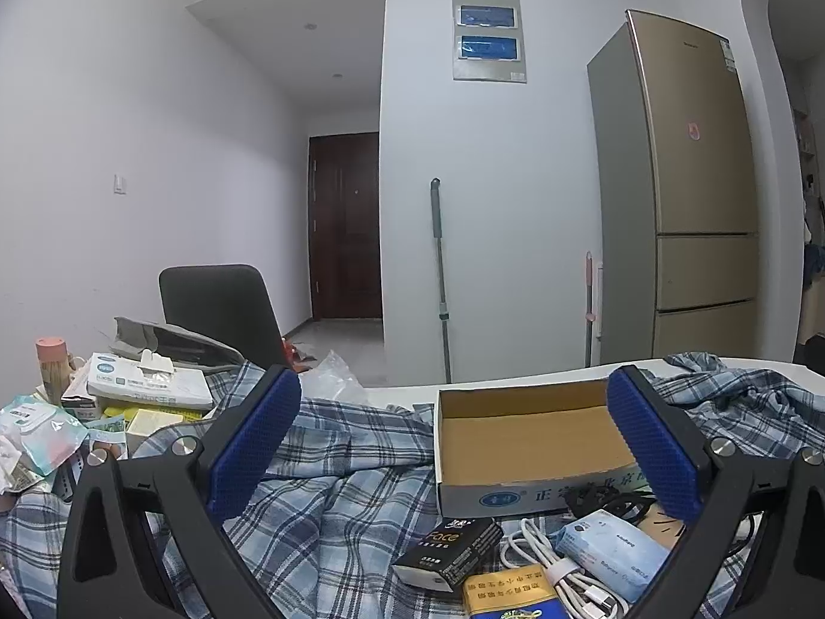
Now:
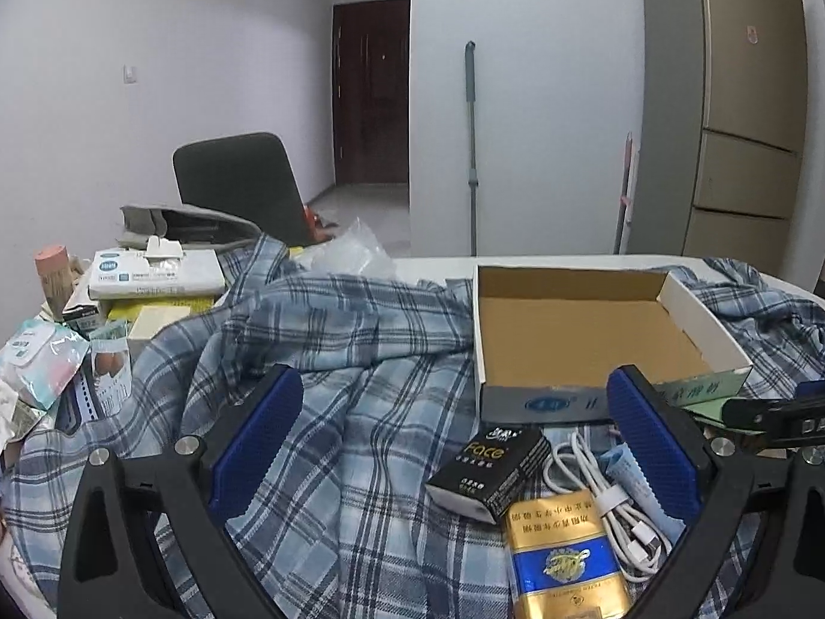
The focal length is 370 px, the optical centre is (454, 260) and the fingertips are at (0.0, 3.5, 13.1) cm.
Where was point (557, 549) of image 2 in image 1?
[510, 610]
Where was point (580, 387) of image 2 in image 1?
[530, 482]
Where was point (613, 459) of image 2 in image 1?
[558, 536]
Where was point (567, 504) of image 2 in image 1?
[519, 575]
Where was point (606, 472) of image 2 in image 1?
[556, 549]
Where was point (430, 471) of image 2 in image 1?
[396, 556]
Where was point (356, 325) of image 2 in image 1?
[331, 442]
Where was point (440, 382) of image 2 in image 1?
[407, 489]
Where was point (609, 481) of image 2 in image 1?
[559, 555]
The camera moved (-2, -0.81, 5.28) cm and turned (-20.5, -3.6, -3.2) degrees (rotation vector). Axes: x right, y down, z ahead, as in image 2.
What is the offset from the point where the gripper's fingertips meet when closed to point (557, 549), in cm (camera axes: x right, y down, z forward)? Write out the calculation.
Same point in image 1: (510, 610)
Lens distortion: too large to triangulate
Depth by eye ≈ 14.0 cm
Right of the camera ≈ 5.2 cm
Down from the camera ≈ 14.7 cm
Offset = (right, down, depth) − fingertips = (5.2, 14.7, 14.0) − (0.0, 3.5, 13.1) = (5.2, 11.2, 0.9) cm
Between the fingers? no
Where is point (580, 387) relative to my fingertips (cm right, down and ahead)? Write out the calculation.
Same point in image 1: (530, 482)
Lens distortion: too large to triangulate
Depth by eye ≈ 23.0 cm
Right of the camera ≈ 8.5 cm
Down from the camera ≈ 8.6 cm
Offset = (right, down, depth) − fingertips = (8.5, 8.6, 23.0) − (0.0, 3.5, 13.1) = (8.5, 5.1, 9.9) cm
Between the fingers? no
